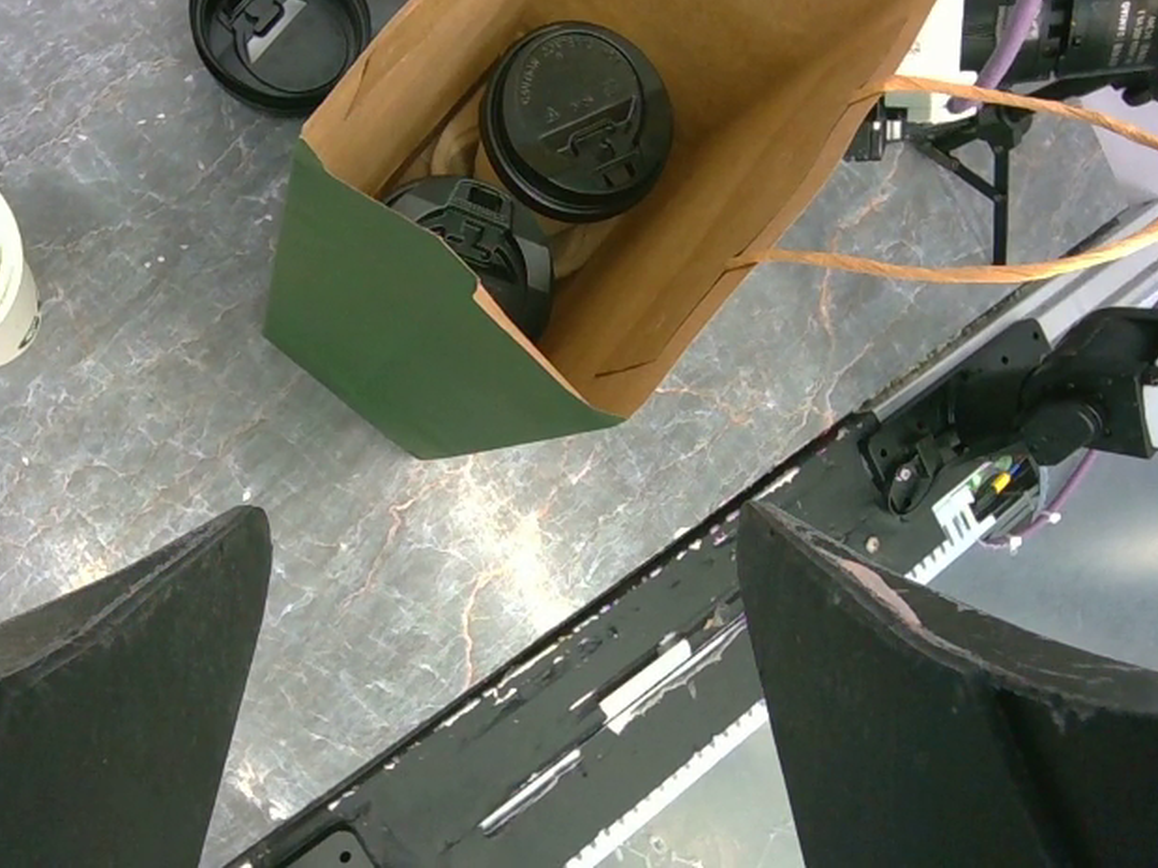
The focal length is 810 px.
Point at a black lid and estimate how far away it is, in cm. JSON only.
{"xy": [577, 111], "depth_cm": 36.0}
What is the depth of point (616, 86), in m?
0.363
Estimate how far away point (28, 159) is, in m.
0.407
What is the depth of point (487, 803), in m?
0.462
